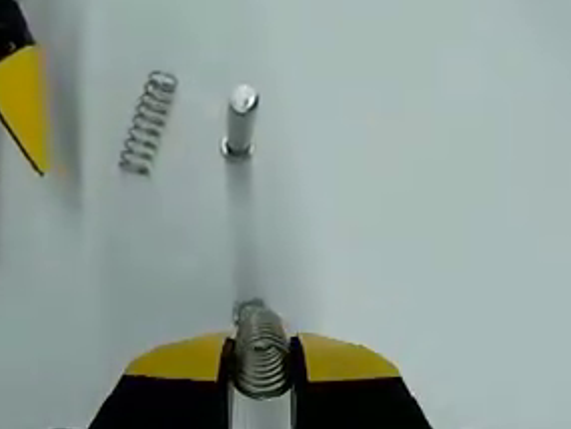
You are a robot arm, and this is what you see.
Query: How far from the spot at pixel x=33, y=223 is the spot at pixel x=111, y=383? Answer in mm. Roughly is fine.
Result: 88 millimetres
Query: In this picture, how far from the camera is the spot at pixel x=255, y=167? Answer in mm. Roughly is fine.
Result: 208 millimetres
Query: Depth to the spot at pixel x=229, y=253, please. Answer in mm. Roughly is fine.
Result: 199 millimetres
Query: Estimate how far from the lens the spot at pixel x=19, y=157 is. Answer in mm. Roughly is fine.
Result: 190 millimetres
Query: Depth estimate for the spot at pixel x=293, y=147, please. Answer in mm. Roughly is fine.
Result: 213 millimetres
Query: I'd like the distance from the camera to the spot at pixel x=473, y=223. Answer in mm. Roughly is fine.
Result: 221 millimetres
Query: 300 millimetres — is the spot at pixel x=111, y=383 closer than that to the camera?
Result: yes
